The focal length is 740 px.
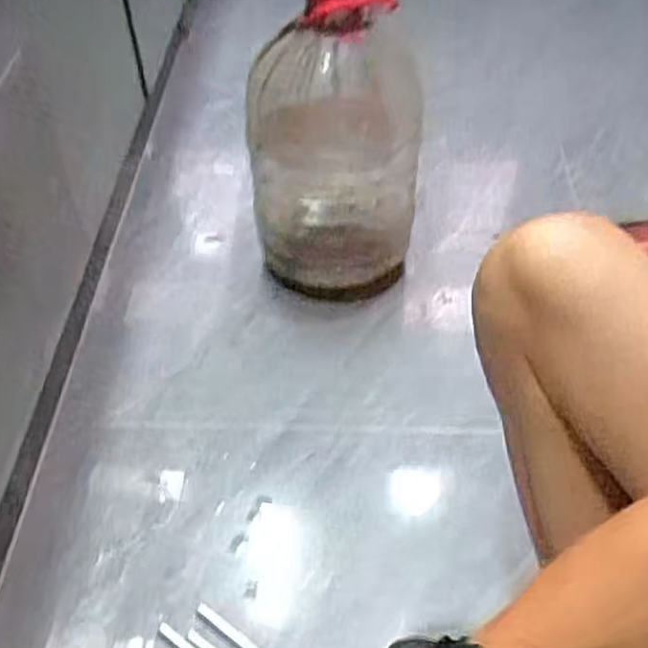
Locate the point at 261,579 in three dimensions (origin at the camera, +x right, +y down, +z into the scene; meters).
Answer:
(-0.067, 0.274, 0.781)

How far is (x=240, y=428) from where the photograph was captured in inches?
35.98

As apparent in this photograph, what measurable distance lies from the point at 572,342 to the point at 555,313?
2.1 cm

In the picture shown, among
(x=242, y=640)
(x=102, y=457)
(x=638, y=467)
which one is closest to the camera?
(x=638, y=467)

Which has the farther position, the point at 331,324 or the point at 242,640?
the point at 331,324

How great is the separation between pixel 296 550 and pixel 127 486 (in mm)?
225

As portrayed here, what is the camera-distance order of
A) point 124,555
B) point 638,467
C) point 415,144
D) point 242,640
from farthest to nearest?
1. point 415,144
2. point 124,555
3. point 242,640
4. point 638,467

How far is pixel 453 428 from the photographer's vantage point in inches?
36.72

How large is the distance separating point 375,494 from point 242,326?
0.295m

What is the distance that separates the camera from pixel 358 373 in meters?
0.990

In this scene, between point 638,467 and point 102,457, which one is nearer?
point 638,467

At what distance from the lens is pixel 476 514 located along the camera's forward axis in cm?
83.2

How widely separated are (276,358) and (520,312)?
1.834 feet

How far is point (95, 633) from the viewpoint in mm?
753

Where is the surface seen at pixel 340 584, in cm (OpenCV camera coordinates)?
(1.8, 27.9, 77.7)

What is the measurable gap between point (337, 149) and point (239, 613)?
55.2cm

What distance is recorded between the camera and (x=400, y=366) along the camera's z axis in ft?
3.328

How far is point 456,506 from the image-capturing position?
2.768ft

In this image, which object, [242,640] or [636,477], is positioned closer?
[636,477]

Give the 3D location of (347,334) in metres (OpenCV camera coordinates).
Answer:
(0.033, 0.014, 1.027)

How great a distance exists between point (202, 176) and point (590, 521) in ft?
3.423

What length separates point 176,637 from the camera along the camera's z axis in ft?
2.430

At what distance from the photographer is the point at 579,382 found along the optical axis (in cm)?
45.9
